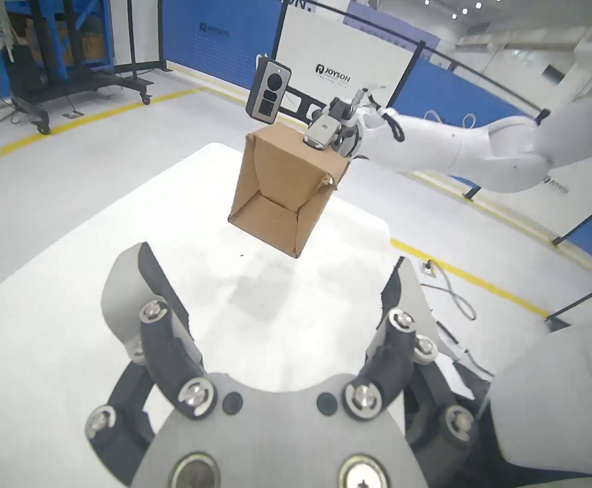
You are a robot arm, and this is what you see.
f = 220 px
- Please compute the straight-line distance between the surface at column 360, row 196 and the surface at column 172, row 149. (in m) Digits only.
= 1.63
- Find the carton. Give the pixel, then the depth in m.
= column 282, row 194, 0.18m
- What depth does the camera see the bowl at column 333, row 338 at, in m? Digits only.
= Not in this picture.
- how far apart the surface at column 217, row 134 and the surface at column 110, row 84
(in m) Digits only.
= 1.06
